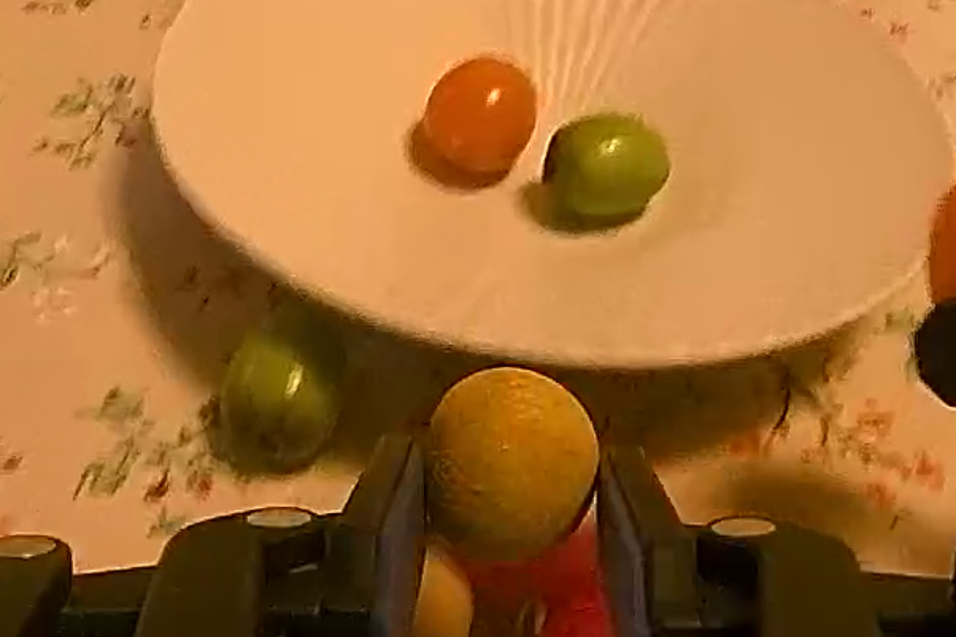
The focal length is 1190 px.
A grasp on the small orange tomato near <477, 119> requires a jaw opening of about 0.028 m.
The white plate is at a depth of 0.323 m.
The physical width of the green fruit near <601, 162> comes out to 0.033 m.
